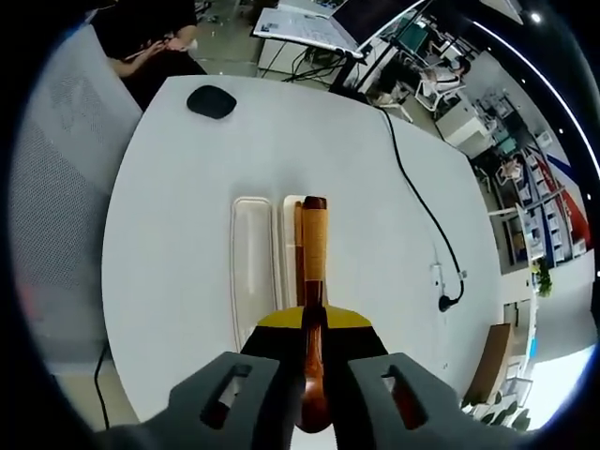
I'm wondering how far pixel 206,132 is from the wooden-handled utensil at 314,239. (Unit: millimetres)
278

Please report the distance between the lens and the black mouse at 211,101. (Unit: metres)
0.268

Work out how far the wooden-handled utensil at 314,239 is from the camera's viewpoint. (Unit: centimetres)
12.4

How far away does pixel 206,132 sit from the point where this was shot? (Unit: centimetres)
27.4

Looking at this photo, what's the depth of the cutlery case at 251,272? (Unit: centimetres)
23.3

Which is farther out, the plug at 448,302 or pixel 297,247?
plug at 448,302

